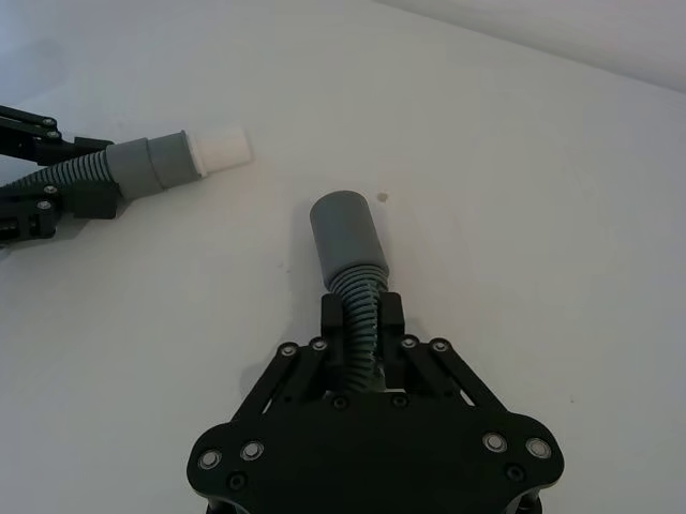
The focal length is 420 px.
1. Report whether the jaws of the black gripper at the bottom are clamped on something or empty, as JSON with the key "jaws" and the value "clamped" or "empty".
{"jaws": "clamped"}
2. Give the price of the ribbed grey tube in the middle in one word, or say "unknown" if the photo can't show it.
Unknown
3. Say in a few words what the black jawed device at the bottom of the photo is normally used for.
Gripping and holding objects
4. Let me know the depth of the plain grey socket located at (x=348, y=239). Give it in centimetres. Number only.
17.1
